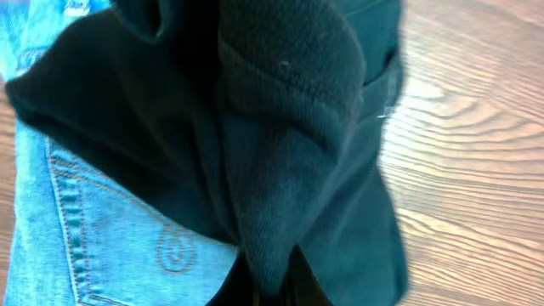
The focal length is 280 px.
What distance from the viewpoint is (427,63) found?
0.855ft

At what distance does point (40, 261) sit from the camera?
0.16m

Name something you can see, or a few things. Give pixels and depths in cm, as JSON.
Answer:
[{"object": "jeans", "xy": [103, 229], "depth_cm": 16.7}]

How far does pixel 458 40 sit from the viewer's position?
262 millimetres

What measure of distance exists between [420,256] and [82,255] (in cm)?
29.4

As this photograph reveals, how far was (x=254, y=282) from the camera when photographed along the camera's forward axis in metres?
0.06

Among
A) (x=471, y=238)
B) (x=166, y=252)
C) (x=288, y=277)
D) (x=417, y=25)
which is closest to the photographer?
(x=288, y=277)

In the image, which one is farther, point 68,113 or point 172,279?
point 172,279

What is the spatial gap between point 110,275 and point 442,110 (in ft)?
1.01

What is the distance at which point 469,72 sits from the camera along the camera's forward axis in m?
0.27

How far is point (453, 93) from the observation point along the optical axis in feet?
0.88

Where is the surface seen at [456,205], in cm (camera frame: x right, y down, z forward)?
(18.8, 5.3, 28.1)

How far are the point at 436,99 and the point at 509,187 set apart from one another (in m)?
0.13

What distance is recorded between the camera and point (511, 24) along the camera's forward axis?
0.27m

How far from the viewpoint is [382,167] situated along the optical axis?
10.48 inches

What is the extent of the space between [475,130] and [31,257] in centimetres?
37.3

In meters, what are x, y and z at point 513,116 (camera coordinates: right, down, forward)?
(0.245, -0.038, 0.278)

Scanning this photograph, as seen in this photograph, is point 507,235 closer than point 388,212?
No
